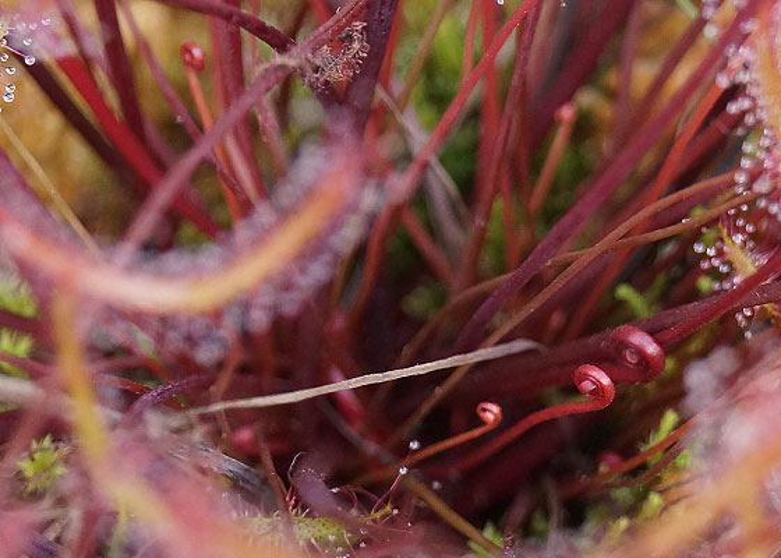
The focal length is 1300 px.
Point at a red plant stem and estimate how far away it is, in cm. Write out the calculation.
Location: (494, 169)
Edge pixels: (466, 286), (536, 10)
Size in the image = √((536 - 466)² + (286 - 10)²) = 285 px
True size ≈ 2.2 cm
Depth = focal length · true size / size in the image = 1300 · 2.2 / 285 = 10.0 cm
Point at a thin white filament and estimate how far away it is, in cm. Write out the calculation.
Location: (374, 378)
Edge pixels: (190, 412), (539, 345)
Size in the image = √((539 - 190)² + (412 - 345)²) = 355 px
True size ≈ 2.6 cm
Depth = focal length · true size / size in the image = 1300 · 2.6 / 355 = 9.5 cm
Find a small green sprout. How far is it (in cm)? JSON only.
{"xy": [42, 465], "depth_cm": 9.8}
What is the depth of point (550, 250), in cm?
9.4
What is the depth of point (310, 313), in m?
0.10
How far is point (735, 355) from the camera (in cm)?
9.8
